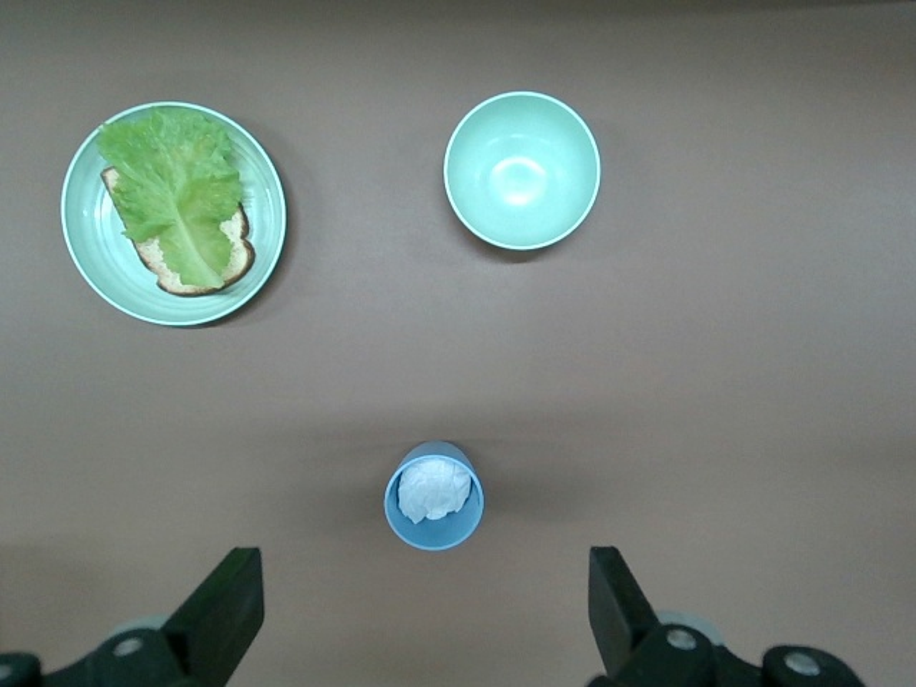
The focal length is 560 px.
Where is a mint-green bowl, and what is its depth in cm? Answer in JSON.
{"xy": [523, 163], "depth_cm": 51.4}
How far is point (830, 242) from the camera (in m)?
0.539
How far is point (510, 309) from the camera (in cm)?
53.4
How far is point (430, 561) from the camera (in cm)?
54.9
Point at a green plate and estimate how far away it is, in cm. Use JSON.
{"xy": [103, 254], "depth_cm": 50.3}
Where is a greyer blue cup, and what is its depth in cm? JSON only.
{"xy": [431, 536], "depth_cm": 47.7}
